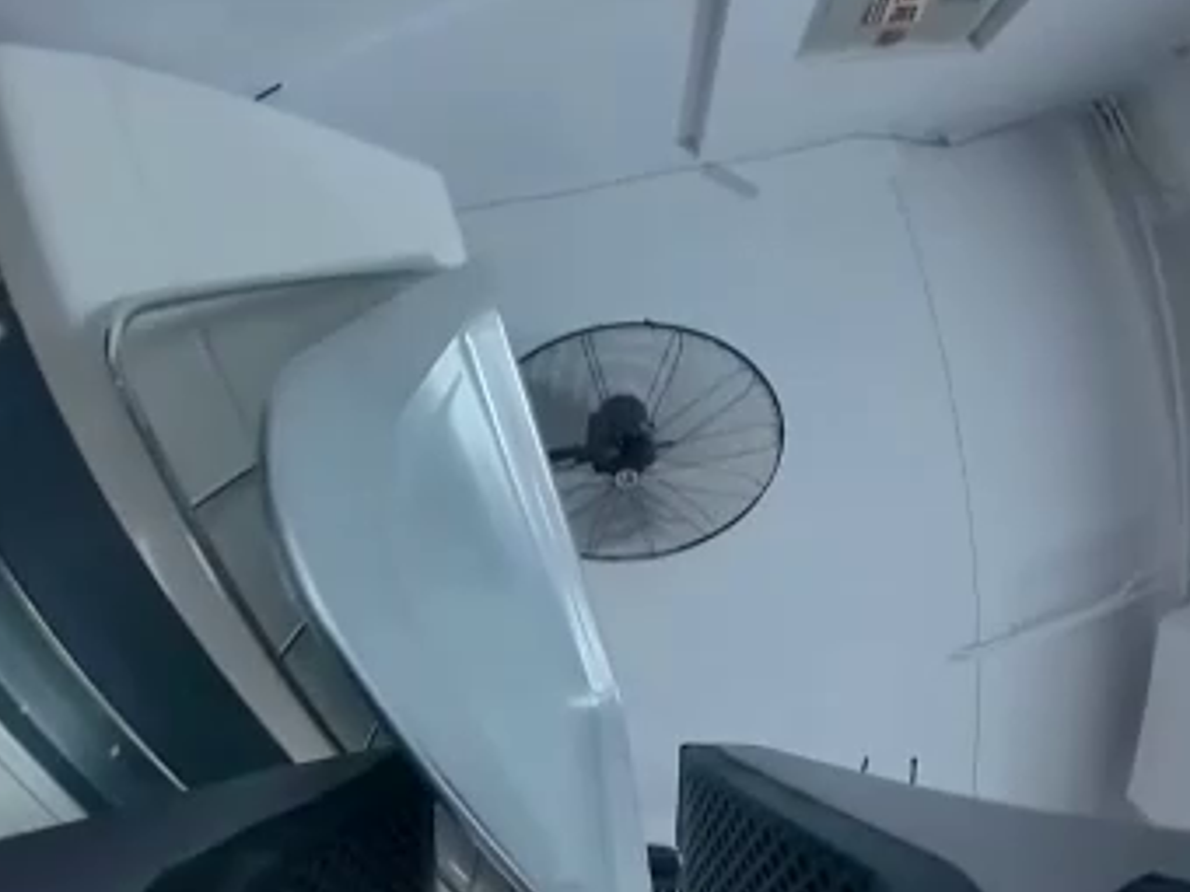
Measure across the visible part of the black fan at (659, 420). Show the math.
Actual size ≈ 59.3 cm
Opposite edges: (628, 322), (699, 541)
Size in the image = sqrt((699 - 628)^2 + (541 - 322)^2) = 230 px
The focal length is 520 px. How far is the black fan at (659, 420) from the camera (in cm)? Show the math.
Depth = focal length * actual size / size in the image = 520 * 59.3 / 230 = 134.1 cm
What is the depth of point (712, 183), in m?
1.49
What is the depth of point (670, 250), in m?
1.53
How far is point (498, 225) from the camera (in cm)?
152.4
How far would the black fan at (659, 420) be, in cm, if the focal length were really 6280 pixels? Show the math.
Depth = focal length * actual size / size in the image = 6280 * 59.3 / 230 = 1619.1 cm
